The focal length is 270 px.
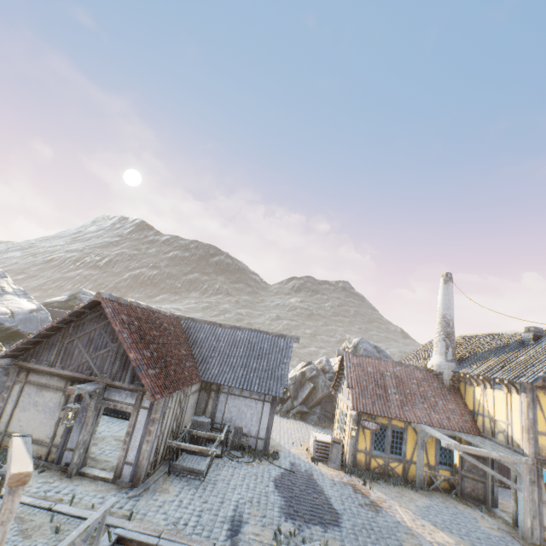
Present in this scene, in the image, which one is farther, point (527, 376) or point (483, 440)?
point (483, 440)

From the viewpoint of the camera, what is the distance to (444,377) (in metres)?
16.3

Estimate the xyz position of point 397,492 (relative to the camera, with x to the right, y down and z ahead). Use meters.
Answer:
(5.69, 10.08, 12.52)

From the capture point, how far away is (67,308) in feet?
89.8

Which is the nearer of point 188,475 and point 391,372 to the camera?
point 188,475

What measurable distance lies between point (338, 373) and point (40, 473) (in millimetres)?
15092

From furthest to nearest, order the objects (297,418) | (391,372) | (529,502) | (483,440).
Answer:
(297,418)
(391,372)
(483,440)
(529,502)

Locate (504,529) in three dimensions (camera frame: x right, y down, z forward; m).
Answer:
(9.44, 10.45, 11.12)

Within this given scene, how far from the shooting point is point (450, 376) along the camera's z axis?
53.2 ft

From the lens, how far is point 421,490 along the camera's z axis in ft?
43.6

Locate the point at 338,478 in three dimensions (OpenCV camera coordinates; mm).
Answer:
(3069, 9647, 12836)

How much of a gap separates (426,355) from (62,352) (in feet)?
75.4

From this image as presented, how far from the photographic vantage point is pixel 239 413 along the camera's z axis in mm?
14461

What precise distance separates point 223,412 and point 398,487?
926 cm

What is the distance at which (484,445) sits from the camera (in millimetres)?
11898

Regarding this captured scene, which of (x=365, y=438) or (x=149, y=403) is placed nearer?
(x=149, y=403)

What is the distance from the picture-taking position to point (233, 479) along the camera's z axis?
10.9 metres

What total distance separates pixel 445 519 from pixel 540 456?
4.64m

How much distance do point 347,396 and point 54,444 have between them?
1386cm

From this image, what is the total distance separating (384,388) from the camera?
15570 mm

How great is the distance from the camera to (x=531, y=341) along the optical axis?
14016 millimetres

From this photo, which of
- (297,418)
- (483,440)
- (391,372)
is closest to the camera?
(483,440)

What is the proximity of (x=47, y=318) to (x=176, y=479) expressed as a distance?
754 inches
